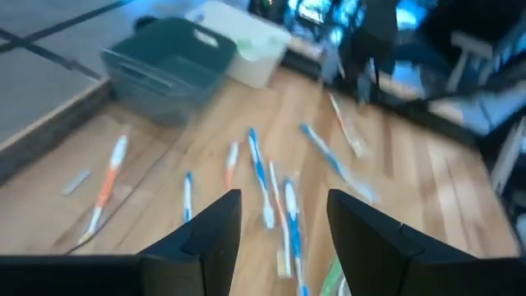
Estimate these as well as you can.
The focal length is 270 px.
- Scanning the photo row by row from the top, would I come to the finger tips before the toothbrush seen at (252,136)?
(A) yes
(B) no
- B
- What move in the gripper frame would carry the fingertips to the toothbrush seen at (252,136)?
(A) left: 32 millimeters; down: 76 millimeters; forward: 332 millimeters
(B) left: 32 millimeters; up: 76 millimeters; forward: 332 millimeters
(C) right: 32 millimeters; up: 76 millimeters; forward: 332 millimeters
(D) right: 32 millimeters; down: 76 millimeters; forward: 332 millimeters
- A
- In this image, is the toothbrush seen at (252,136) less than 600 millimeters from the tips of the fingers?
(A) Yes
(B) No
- A
